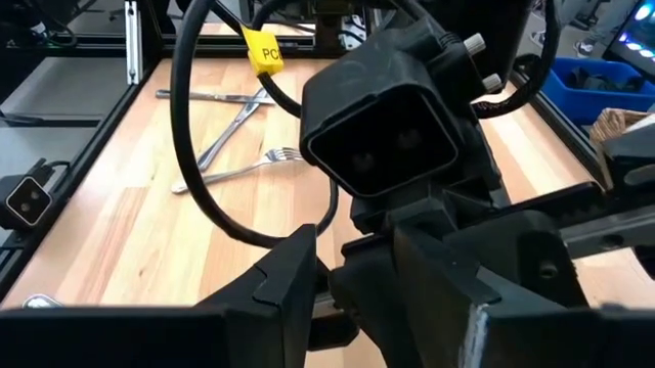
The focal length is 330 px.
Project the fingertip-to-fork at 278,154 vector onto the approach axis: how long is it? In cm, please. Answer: 37.1
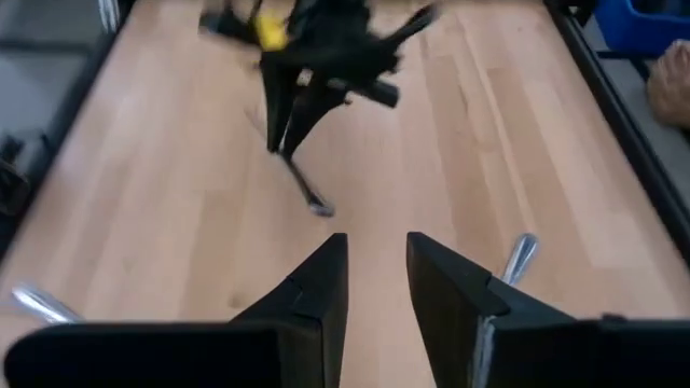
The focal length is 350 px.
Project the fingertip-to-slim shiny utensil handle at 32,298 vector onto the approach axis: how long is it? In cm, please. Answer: 18.1
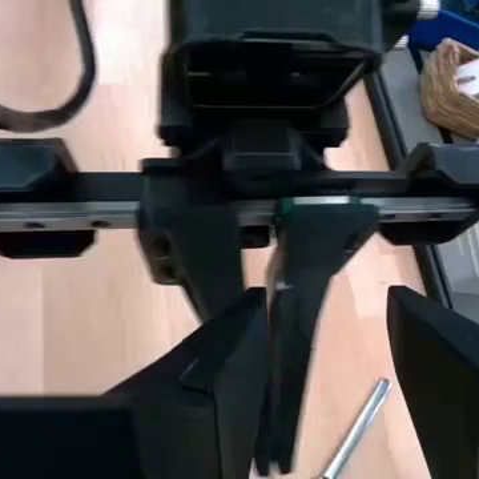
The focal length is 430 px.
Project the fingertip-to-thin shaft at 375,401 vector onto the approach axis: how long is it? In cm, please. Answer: 23.5
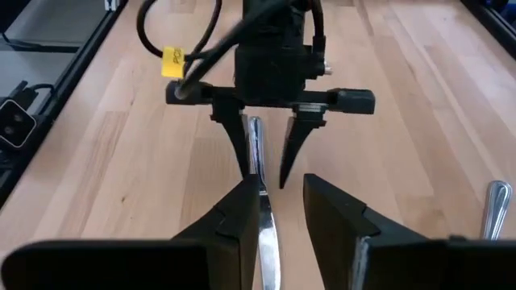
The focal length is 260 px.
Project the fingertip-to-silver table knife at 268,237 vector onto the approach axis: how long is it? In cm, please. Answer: 11.5
